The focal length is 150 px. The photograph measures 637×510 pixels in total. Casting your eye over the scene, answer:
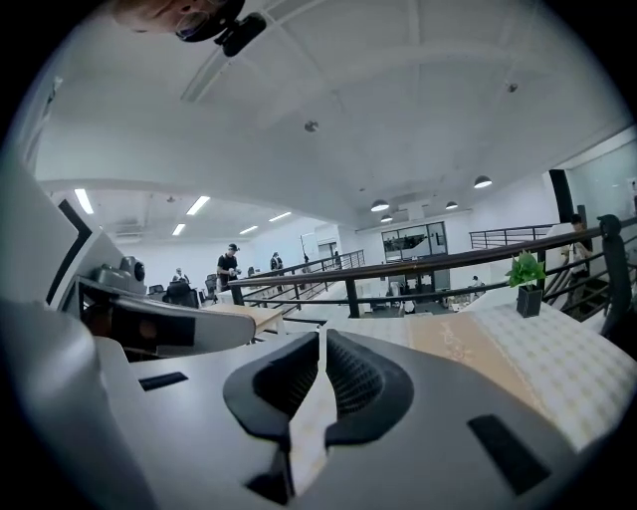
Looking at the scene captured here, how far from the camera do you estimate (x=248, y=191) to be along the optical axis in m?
1.905

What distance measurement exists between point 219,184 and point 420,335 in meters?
2.329

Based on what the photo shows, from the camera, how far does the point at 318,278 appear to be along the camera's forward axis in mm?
1123

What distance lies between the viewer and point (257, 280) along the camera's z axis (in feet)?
4.771

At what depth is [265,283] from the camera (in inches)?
55.23

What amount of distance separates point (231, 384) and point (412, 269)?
3.192 feet

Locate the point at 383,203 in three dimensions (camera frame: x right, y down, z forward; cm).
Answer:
(159.4, -137.0, 367.2)

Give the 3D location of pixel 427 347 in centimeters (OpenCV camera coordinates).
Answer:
(38.5, 33.6, 43.7)

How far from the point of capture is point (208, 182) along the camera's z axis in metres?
1.441

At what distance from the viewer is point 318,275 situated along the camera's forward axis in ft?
3.716

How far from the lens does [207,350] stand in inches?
3.18

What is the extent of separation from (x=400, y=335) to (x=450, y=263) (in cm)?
52.8

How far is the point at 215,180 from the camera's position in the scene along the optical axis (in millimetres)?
1486

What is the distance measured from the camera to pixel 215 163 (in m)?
1.378

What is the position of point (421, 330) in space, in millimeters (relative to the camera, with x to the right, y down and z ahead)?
(428, 323, 546)
